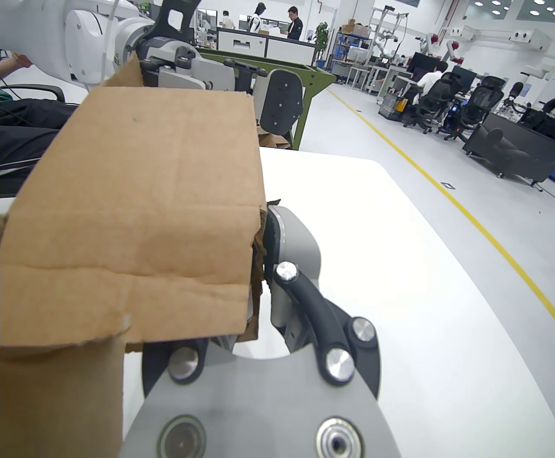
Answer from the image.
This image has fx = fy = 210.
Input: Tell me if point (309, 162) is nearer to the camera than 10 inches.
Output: Nope
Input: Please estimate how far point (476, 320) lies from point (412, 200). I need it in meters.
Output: About 1.895 meters
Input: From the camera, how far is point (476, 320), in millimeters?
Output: About 266 millimeters
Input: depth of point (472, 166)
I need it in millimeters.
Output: About 2737 millimeters
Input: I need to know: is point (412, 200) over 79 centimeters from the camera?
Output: Yep
